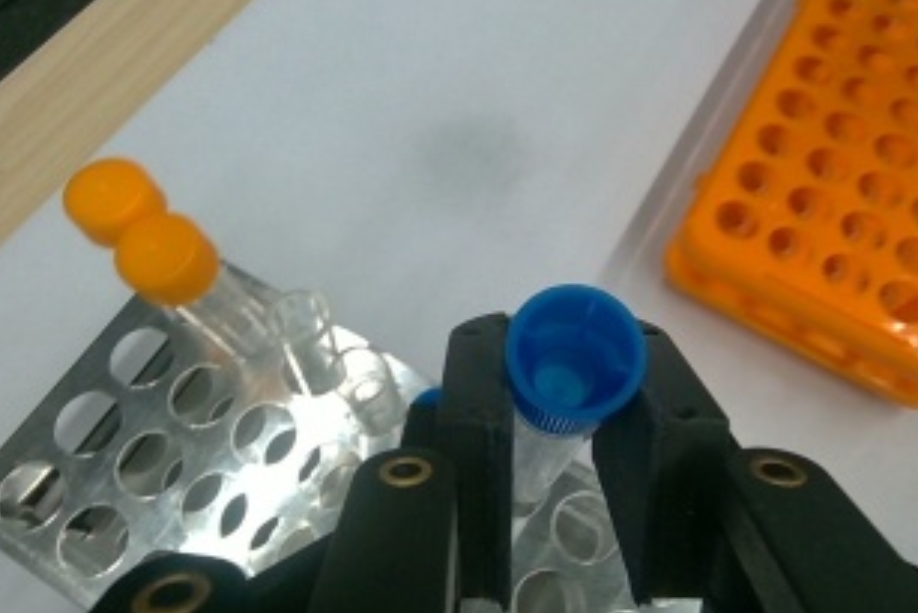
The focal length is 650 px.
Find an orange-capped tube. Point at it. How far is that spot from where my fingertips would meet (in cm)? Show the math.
Where the fingertips would meet: pixel (548, 369), depth ≈ 11.4 cm
Orange-capped tube: pixel (112, 195), depth ≈ 15.4 cm
Forward = object depth - fingertip depth = 15.4 - 11.4 = 4.0 cm
Right of the fingertips ≈ -10.0 cm
Down from the fingertips ≈ -3.9 cm
Total distance = √(forward² + right² + down²) = √(4.0² + (-10.0)² + (-3.9)²) = 11.5 cm
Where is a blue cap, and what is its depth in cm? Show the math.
Position in the image: (575, 339)
Edges: (559, 289), (593, 426)
Size in pixels = √((593 - 559)² + (426 - 289)²) = 141 px
Actual size ≈ 2.0 cm
Distance from the camera = focal length × actual size / size in pixels = 650 × 2.0 / 141 = 9.2 cm
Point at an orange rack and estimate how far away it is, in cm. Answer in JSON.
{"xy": [856, 240], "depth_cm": 25.9}
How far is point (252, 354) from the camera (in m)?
0.196
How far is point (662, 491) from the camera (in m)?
0.079
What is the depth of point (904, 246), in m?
0.253
